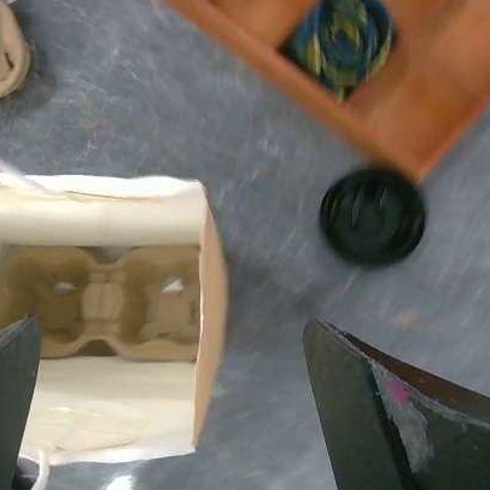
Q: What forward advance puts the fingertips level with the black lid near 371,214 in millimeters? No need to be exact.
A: Around 231 mm.
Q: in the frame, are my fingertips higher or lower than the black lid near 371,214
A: Lower.
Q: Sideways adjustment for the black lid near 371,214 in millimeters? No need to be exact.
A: Right: 179 mm.
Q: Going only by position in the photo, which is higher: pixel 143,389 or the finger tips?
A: The finger tips.
